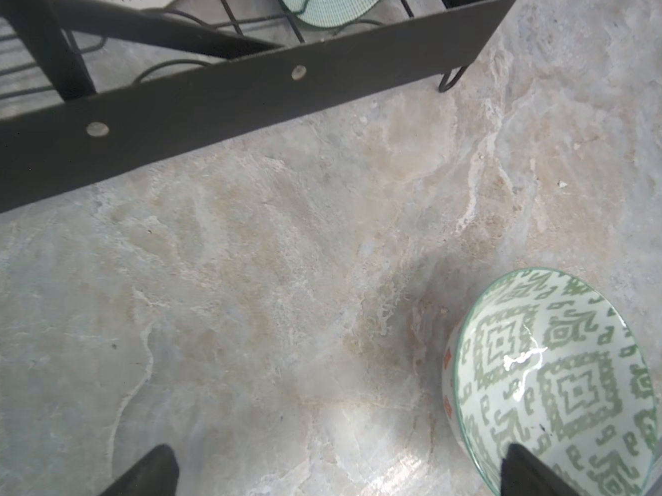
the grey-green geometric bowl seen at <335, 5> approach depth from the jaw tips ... 24.2 cm
